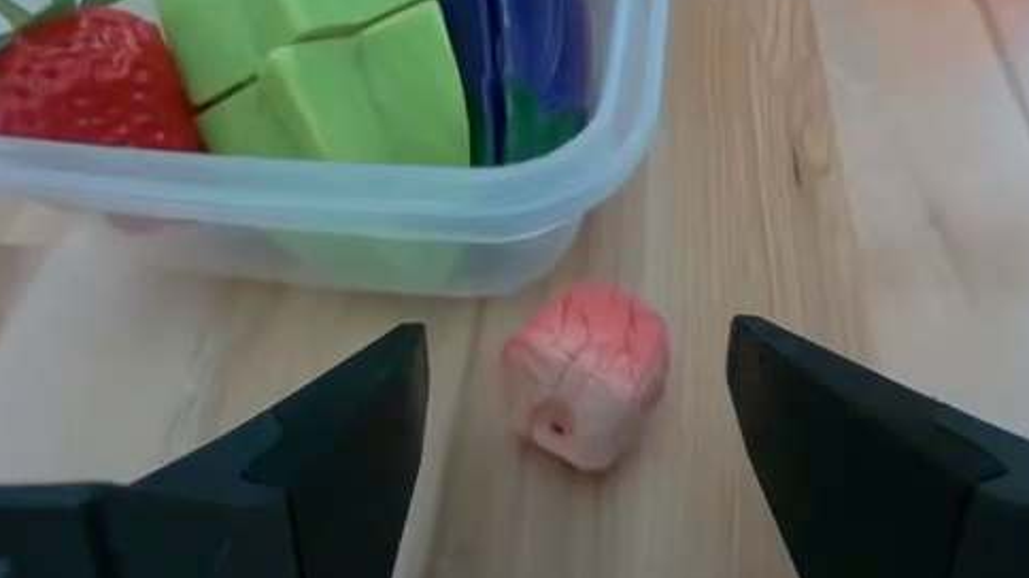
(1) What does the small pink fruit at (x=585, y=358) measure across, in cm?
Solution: 2.4 centimeters.
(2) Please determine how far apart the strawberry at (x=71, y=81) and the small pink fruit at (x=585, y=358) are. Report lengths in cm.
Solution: 8.9 centimeters.
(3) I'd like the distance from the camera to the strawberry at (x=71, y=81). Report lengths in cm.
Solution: 10.4 centimeters.
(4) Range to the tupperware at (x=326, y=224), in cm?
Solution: 9.7 centimeters.
